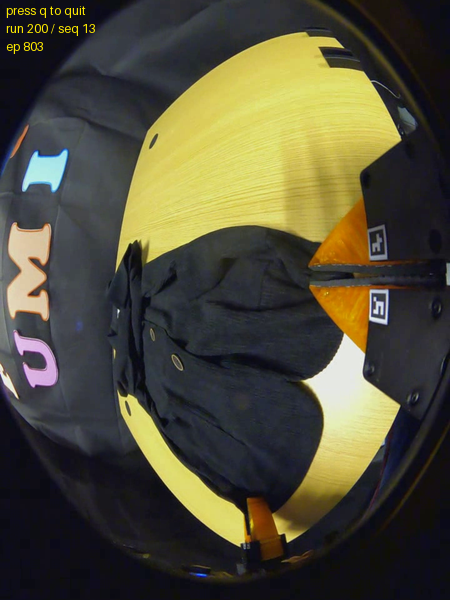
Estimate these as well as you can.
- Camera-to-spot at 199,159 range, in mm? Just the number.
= 249
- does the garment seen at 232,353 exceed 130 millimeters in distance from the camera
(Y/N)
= Y
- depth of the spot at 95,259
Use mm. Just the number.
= 613
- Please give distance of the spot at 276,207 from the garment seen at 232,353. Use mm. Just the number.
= 135
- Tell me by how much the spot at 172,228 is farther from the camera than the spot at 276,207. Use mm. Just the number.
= 135
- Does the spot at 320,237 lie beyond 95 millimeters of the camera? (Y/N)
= Y
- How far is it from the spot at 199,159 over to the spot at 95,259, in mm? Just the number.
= 622
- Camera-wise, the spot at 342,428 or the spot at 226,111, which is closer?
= spot at 342,428
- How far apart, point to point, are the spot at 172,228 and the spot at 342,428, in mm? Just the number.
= 340
